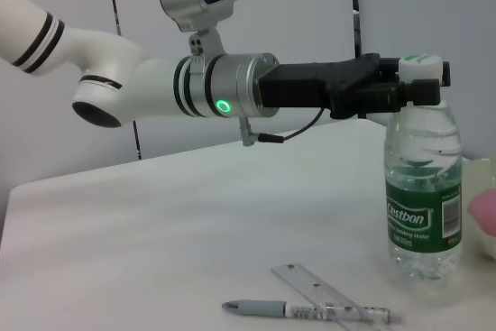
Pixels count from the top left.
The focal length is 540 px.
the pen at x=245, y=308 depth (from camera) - 455 millimeters
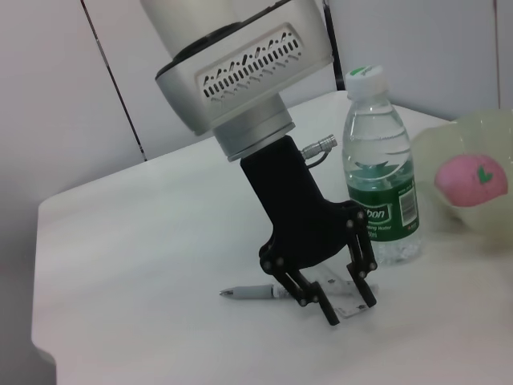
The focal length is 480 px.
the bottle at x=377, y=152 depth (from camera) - 408 millimeters
